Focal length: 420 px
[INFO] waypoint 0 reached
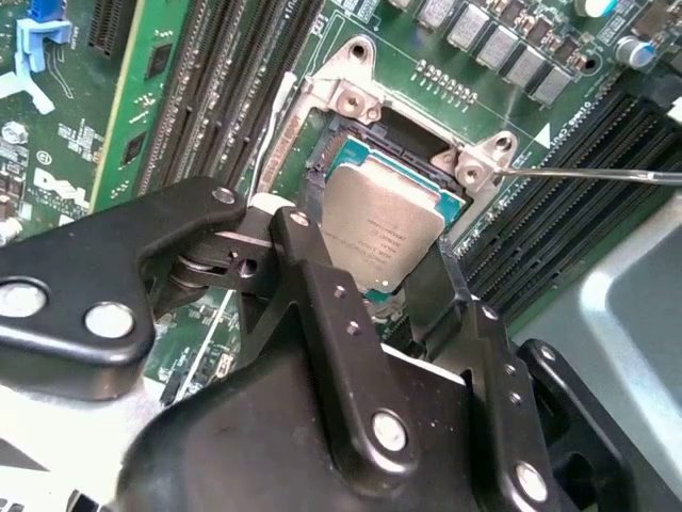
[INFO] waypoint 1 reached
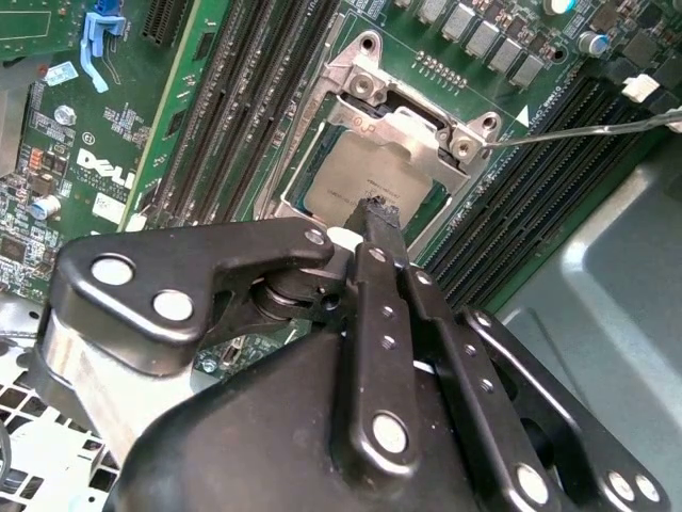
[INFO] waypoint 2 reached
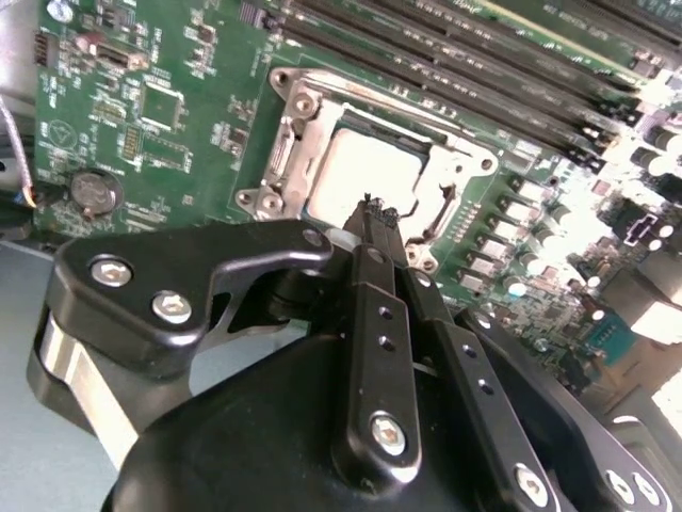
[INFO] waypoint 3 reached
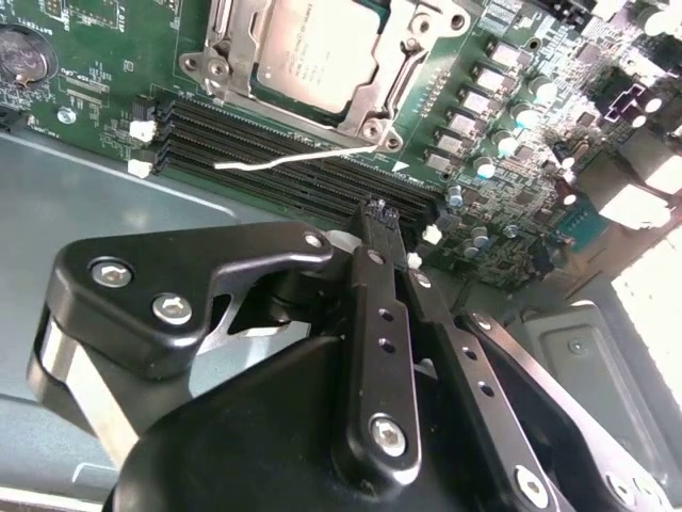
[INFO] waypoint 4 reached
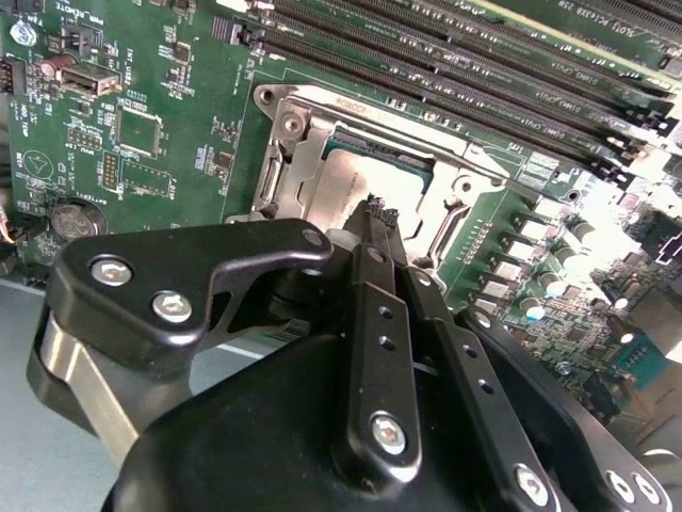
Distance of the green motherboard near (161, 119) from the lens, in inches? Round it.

About 6 in.

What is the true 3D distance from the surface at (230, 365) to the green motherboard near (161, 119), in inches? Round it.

Estimated: 5 in.

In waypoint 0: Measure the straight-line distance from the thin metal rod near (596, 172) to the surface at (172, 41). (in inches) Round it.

The distance is about 5 in.

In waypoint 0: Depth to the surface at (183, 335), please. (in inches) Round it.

Around 8 in.

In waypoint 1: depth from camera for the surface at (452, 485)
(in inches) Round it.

That's 3 in.

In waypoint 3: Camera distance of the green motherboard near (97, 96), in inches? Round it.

7 in.

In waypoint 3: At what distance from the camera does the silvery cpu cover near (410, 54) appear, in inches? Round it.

That's 7 in.

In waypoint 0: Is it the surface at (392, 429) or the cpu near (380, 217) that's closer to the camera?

Pretty sure it's the surface at (392, 429).

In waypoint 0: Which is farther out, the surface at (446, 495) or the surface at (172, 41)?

Probably the surface at (172, 41).

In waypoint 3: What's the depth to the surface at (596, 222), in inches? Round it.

8 in or so.

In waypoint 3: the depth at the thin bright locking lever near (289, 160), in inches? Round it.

About 8 in.

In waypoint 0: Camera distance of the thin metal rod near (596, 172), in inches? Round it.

About 4 in.

